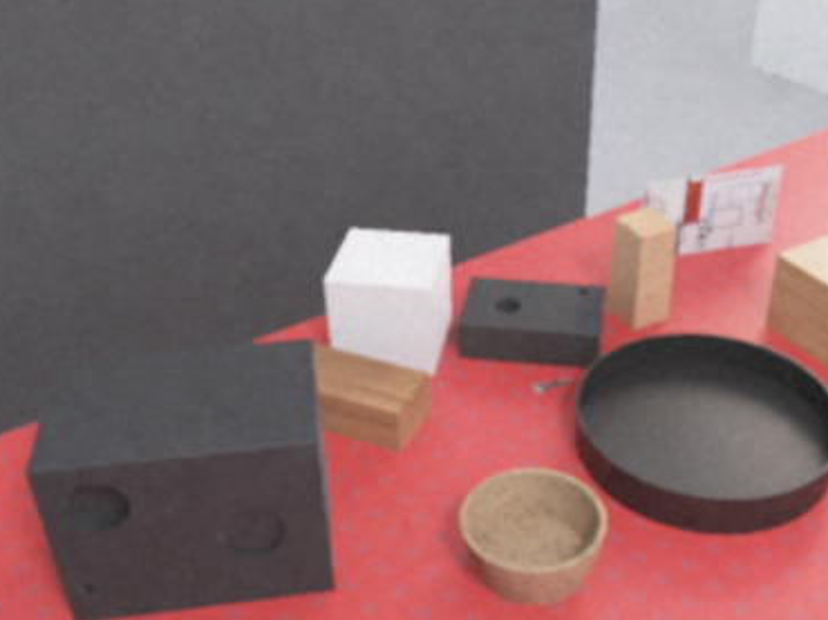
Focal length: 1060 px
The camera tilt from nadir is 57 deg.
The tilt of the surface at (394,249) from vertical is 90 deg.
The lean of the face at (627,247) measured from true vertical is 0 deg.
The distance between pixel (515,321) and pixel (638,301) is 65 mm.
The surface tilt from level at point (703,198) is 90 deg.
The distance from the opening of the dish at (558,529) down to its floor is 19 mm.
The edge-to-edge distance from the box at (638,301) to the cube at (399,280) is 81 mm.
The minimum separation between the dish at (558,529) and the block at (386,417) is 57 mm.
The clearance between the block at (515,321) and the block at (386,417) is 41 mm.
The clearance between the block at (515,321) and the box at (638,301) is 6 mm.
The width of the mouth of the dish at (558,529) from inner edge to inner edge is 50 mm.
